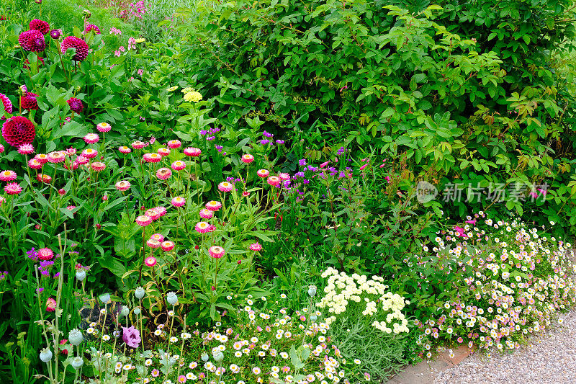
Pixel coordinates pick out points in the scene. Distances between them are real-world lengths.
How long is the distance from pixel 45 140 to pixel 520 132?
3207 mm

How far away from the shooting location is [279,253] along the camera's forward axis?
312 cm

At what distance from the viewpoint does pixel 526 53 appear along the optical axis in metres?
3.63

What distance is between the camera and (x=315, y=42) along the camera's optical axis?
347 cm

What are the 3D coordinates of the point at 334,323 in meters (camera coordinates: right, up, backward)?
(0.25, -0.71, -2.62)

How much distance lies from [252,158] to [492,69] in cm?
182

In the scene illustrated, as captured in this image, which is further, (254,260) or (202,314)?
(254,260)

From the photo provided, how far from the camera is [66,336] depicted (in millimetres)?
2123

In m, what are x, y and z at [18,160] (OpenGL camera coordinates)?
(-1.48, 0.17, -2.67)

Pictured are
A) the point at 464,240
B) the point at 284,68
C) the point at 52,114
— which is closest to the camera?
the point at 52,114

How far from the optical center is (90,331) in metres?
2.12

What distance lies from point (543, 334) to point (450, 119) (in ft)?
5.24

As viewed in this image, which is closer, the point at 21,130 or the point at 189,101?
the point at 21,130

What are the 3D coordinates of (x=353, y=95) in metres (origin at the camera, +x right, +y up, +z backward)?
(0.49, 0.72, -3.64)

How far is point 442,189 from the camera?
346 cm

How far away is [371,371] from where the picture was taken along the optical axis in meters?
2.46

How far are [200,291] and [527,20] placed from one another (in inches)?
115

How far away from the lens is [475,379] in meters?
2.64

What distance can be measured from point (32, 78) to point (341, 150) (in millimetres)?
2034

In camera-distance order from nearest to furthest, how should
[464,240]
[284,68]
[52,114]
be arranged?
[52,114] < [464,240] < [284,68]

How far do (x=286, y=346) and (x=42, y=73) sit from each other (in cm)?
217

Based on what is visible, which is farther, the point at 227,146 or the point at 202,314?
the point at 227,146

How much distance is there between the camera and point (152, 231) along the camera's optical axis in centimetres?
250
